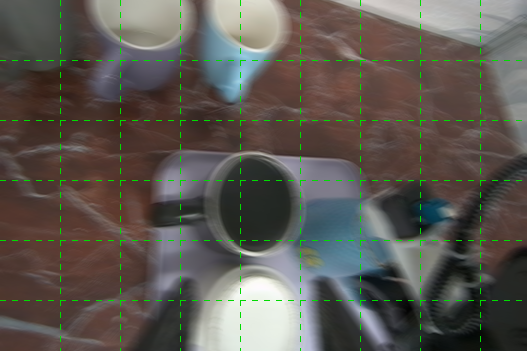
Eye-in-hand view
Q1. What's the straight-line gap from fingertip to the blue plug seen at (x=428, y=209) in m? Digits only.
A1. 0.148

